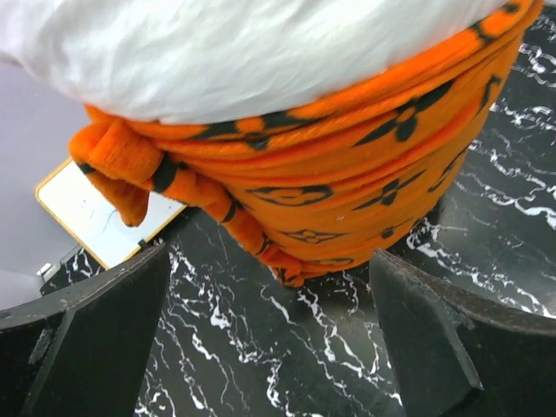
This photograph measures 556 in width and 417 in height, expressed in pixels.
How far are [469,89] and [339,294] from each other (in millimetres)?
393

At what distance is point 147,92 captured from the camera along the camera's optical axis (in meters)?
0.166

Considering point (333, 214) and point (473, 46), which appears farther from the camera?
point (333, 214)

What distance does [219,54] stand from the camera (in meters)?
0.156

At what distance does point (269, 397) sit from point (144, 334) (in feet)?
1.495

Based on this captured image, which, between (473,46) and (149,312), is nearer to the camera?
(149,312)

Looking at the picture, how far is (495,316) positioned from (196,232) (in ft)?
2.031

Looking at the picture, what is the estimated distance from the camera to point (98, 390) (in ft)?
0.303

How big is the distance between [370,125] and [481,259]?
42.0cm

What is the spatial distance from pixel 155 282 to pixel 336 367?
0.445 m

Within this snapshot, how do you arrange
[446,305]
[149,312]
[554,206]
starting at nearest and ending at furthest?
[446,305], [149,312], [554,206]

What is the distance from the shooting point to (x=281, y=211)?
0.263m

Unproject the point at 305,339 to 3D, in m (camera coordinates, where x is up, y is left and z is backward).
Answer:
(-0.200, -0.052, -0.528)

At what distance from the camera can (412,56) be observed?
17.4 cm

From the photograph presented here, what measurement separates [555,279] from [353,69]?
48.8 cm

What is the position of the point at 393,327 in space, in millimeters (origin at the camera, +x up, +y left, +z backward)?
(-41, -43, -118)

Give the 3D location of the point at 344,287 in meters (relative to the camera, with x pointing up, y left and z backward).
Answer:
(-0.122, -0.116, -0.541)

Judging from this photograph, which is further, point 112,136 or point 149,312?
point 112,136

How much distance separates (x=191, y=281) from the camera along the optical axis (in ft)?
2.038

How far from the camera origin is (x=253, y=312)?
56.7 centimetres

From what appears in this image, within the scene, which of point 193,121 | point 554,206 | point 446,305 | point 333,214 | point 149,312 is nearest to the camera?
point 446,305

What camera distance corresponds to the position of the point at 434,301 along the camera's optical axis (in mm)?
89

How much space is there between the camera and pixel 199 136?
7.21 inches
